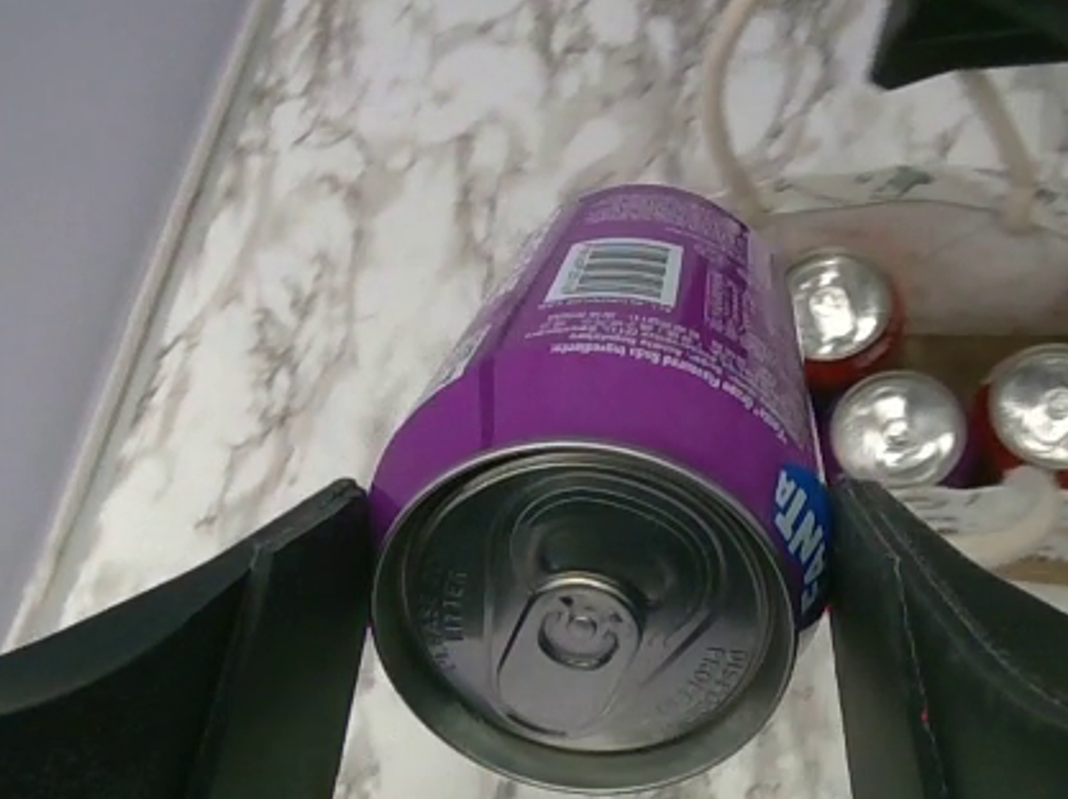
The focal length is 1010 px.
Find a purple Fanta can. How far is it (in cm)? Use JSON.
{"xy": [603, 505], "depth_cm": 12.2}
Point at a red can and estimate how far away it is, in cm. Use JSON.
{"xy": [849, 316], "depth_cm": 44.6}
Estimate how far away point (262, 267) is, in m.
0.68
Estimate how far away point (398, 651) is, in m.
0.13
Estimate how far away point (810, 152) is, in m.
0.61
